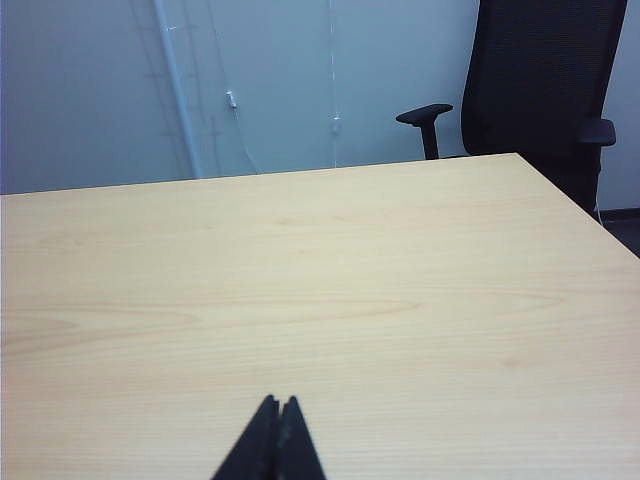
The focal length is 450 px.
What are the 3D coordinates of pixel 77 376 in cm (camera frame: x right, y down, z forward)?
(-18.9, 10.5, 34.8)

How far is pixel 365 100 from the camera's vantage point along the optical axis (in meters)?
1.712

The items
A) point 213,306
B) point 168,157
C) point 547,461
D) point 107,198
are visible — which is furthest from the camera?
point 168,157

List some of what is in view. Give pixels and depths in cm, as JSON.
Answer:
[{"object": "desk", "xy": [400, 301], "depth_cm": 39.4}]

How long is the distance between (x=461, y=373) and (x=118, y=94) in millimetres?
1793

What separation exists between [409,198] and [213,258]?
0.853 feet

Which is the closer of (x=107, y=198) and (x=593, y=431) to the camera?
(x=593, y=431)

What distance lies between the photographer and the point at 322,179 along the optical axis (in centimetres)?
68.2

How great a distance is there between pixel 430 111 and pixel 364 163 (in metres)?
0.401

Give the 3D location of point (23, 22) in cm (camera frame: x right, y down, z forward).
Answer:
(-108.6, -77.6, 162.6)

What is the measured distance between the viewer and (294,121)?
175.9 centimetres

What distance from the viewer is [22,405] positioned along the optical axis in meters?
0.325

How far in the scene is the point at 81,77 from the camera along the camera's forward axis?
171.3 centimetres

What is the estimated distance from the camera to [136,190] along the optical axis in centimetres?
71.0

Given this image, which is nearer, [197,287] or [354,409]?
[354,409]

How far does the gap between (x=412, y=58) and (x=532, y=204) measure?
4.136ft

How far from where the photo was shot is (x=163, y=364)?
0.350 m

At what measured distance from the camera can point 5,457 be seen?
0.286m
